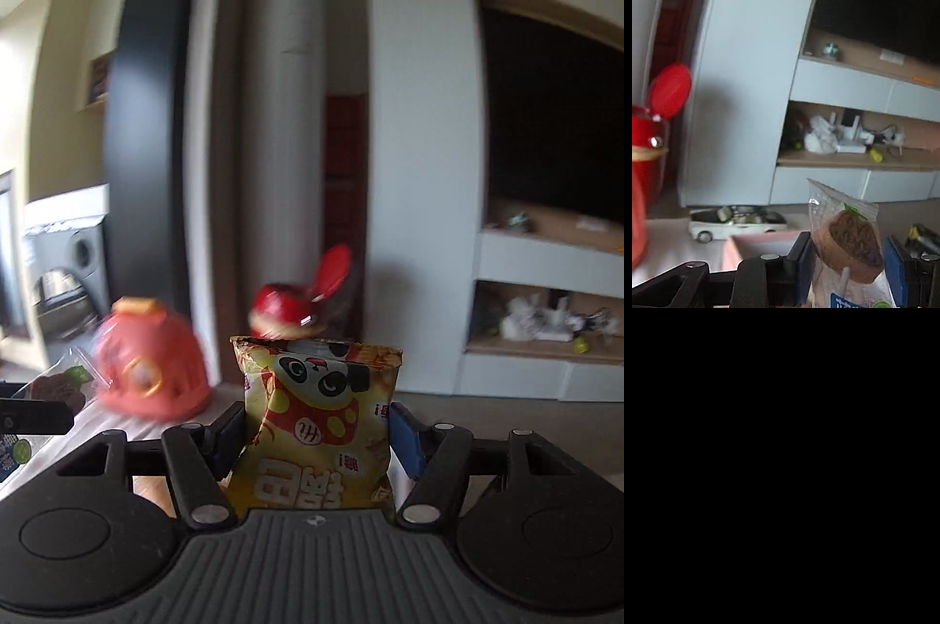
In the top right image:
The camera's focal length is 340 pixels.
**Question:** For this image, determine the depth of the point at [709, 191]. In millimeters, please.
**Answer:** About 1656 millimeters.

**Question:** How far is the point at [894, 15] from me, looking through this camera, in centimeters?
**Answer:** Around 174 centimeters.

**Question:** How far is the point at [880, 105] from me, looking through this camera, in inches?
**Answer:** I'd say 72 inches.

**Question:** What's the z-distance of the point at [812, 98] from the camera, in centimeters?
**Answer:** It's 166 centimeters away.

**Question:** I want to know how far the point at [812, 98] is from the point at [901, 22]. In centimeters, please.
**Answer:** I get 71 centimeters.

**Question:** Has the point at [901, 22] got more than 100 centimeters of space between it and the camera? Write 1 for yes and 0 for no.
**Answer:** 1

